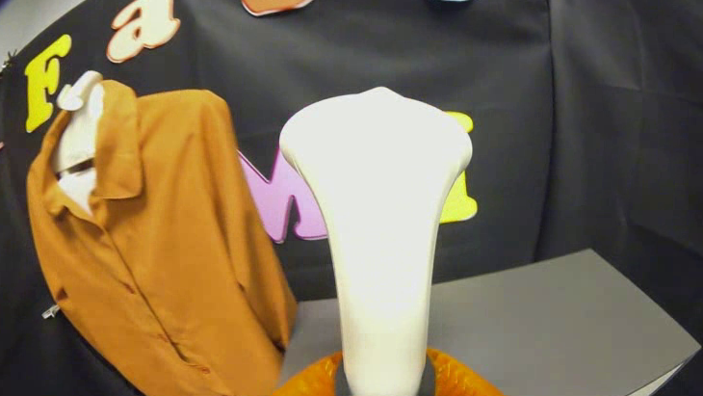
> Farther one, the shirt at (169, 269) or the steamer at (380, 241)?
the shirt
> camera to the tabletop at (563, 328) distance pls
approximately 298 millimetres
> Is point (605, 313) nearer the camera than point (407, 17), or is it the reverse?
point (605, 313)
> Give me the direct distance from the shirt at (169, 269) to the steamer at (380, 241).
approximately 324 millimetres
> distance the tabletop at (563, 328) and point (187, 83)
approximately 915 millimetres
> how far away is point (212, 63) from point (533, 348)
approximately 871 millimetres
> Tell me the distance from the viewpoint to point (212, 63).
approximately 640 millimetres
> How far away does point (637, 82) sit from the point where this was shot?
approximately 459 millimetres
